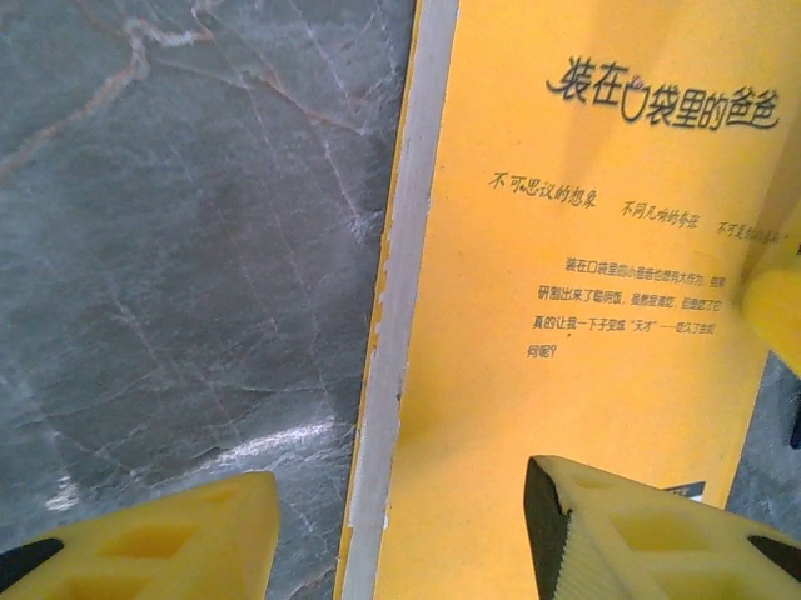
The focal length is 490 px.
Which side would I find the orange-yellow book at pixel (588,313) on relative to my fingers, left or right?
right
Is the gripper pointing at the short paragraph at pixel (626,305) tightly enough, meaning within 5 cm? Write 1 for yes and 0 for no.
0
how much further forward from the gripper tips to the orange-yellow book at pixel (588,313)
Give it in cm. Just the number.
4.2
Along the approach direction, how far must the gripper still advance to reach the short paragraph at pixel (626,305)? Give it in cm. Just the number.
4.7
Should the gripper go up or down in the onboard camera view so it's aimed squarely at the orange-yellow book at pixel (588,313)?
up
